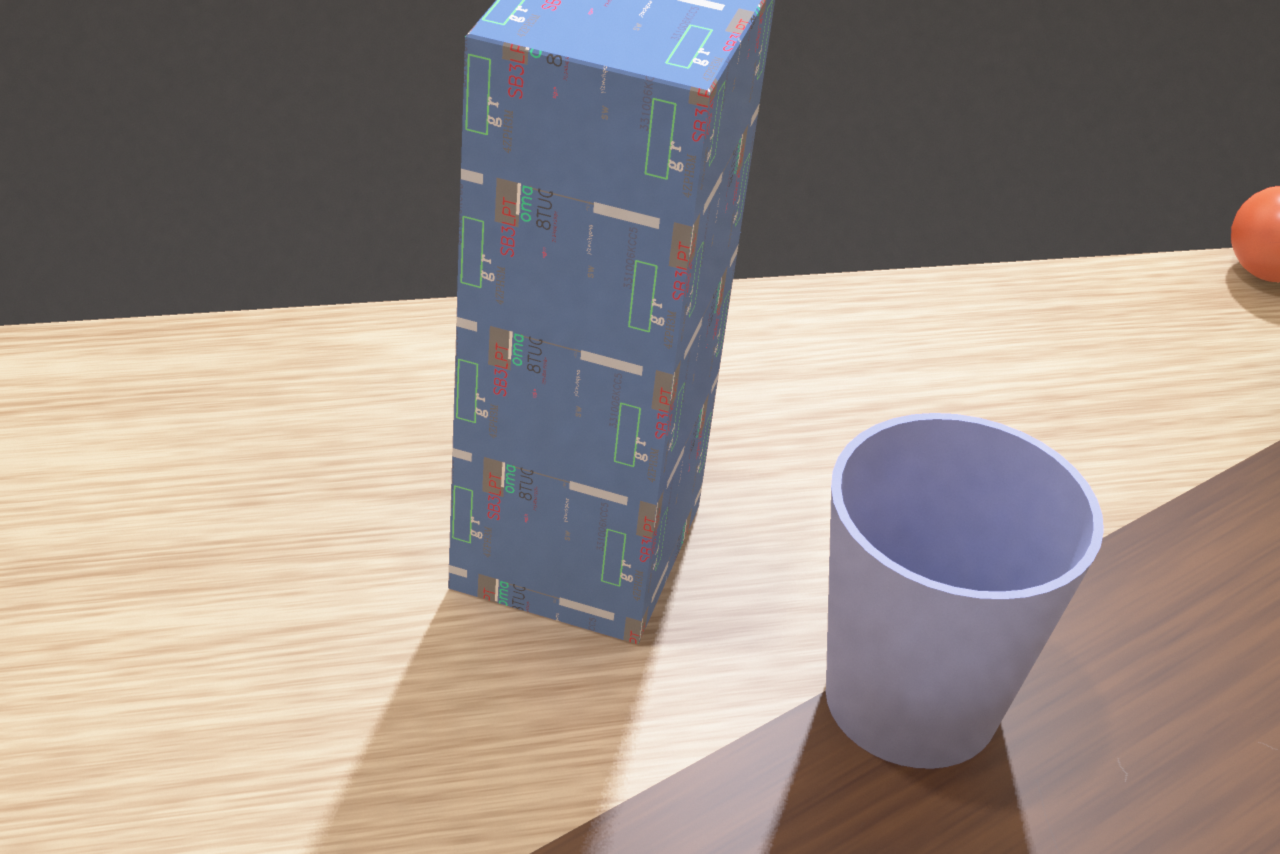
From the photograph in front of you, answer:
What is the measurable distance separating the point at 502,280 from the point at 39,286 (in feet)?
5.651

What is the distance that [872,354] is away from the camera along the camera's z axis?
761mm

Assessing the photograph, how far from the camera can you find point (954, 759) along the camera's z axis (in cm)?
59.2

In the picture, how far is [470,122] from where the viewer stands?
0.515 meters

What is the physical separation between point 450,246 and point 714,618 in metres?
1.678

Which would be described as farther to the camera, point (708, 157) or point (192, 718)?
point (192, 718)

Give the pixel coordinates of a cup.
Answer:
[954,528]

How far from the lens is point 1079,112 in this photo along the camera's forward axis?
266.7cm

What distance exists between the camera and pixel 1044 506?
58.3 centimetres

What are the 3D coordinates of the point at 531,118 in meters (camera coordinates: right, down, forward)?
(-0.030, -0.085, 0.508)

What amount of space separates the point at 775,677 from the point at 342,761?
0.147 meters

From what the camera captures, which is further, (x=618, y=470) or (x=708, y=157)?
(x=618, y=470)

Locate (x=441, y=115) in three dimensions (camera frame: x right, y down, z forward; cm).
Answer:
(-27.1, -42.5, 250.3)

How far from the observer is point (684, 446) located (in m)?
0.606

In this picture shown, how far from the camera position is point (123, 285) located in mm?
2149

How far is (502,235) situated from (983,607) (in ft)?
0.578

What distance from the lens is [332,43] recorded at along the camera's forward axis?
8.615 ft

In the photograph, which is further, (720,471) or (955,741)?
(720,471)
